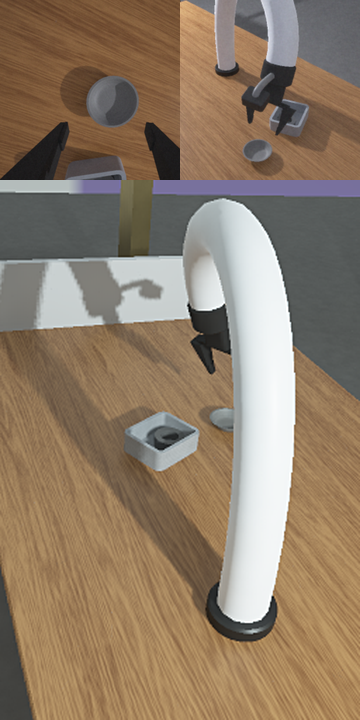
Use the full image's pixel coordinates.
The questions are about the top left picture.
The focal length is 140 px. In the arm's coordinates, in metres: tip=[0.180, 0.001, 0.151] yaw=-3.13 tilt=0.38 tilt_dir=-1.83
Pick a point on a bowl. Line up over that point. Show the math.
Bowl: at (112, 101)
Spot straight below the gripper: (100, 104)
Offset right in the picture: about 0.017 m
Offset up in the picture: about 0.003 m
Picture right, in the arm's axes = (cos(yaw), sin(yaw)) = (cos(-3.13), sin(-3.13)) = (-1.000, -0.012)
Picture up, in the arm's axes = (-sin(yaw), cos(yaw)) = (0.012, -1.000)
Move = offset right * picture right + offset up * picture up = 0.017 * (-1.000, -0.012) + 0.003 * (0.012, -1.000) = (-0.017, -0.003) m
Goal = tip + move = (0.180, 0.001) + (-0.017, -0.003) = (0.163, -0.002) m
Length of the move = sqrt((-0.017)^2 + (-0.003)^2) = 0.017 m
Lined up before the move (within 0.02 m)? 0.017 < 0.02, so yes
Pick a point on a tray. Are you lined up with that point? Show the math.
Tray: at (94, 171)
Spot straight below the gripper: (100, 104)
Offset right in the picture: about -0.011 m
Offset up in the picture: about -0.095 m
Picture right, in the arm's axes = (cos(yaw), sin(yaw)) = (cos(-3.13), sin(-3.13)) = (-1.000, -0.012)
Picture up, in the arm's axes = (-sin(yaw), cos(yaw)) = (0.012, -1.000)
Move = offset right * picture right + offset up * picture up = -0.011 * (-1.000, -0.012) + (-0.095) * (0.012, -1.000) = (0.010, 0.095) m
Goal = tip + move = (0.180, 0.001) + (0.010, 0.095) = (0.190, 0.096) m
Length of the move = sqrt(0.010^2 + 0.095^2) = 0.096 m
Lined up (within 0.02 m)? 0.096 >= 0.02, so no
